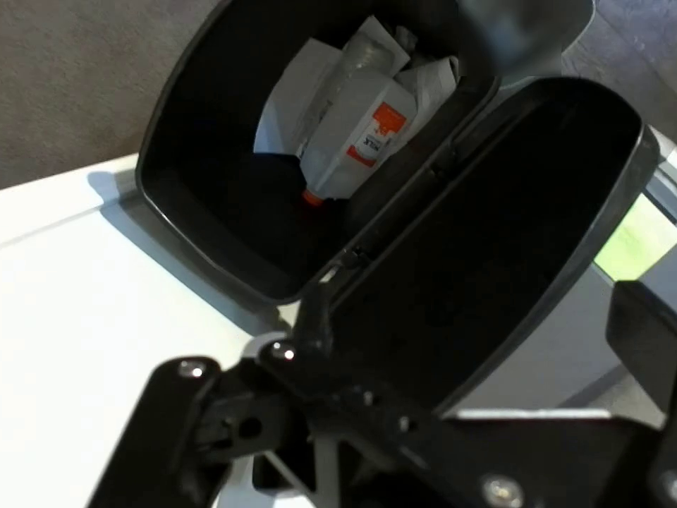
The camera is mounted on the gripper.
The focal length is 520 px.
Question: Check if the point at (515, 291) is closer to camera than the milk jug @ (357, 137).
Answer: Yes.

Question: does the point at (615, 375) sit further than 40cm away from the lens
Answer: Yes.

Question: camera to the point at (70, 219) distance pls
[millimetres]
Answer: About 593mm.

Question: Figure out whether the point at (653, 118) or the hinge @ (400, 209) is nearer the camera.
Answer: The hinge @ (400, 209).

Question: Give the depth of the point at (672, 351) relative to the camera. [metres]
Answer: About 0.123m.

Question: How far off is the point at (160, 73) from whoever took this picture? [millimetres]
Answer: About 1126mm.

